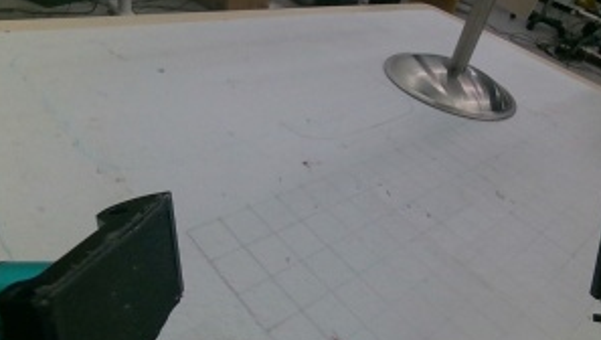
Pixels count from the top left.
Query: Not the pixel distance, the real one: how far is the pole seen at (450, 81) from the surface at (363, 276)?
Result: ~29.9 centimeters.
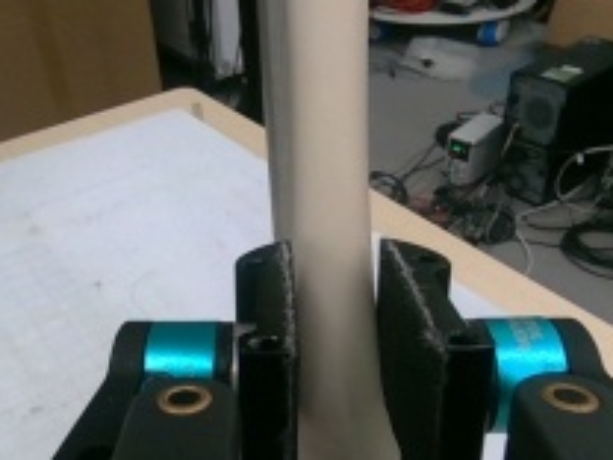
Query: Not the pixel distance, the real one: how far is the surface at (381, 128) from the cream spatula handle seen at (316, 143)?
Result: ~229.2 centimeters.
